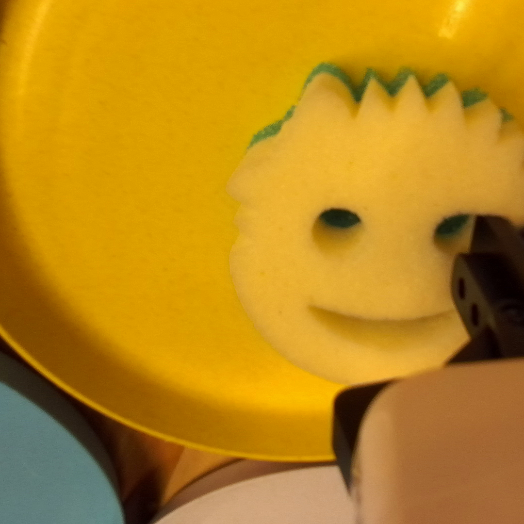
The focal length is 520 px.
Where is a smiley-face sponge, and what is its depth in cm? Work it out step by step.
Position in the image: (382, 267)
Endpoints: (283, 355), (458, 91)
Size in the image = √((458 - 283)² + (355 - 91)²) = 317 px
Physical size ≈ 9.5 cm
Depth = focal length · physical size / size in the image = 520 · 9.5 / 317 = 15.6 cm
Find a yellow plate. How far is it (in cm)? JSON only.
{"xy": [120, 223], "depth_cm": 19.0}
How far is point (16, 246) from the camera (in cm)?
18.9
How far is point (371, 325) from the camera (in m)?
0.168
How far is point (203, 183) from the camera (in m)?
0.184
